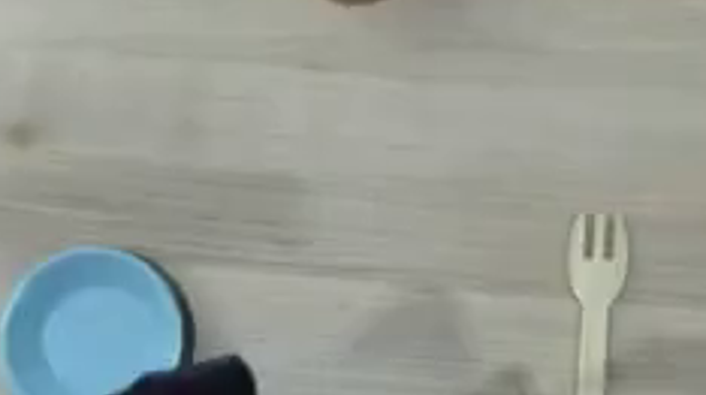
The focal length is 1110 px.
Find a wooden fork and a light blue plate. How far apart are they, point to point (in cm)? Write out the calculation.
Wooden fork: at (598, 236), depth ≈ 47.6 cm
Light blue plate: at (98, 333), depth ≈ 47.7 cm
Offset in the image plane ≈ 22.0 cm
Depth offset = 47.7 − 47.6 = 0.1 cm
Total distance = √(offset in the image plane² + depth offset²) = √(22.0² + 0.1²) = 22.0 cm
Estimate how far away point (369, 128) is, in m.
0.48
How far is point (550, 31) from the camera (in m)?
0.48
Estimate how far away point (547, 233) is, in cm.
47.7
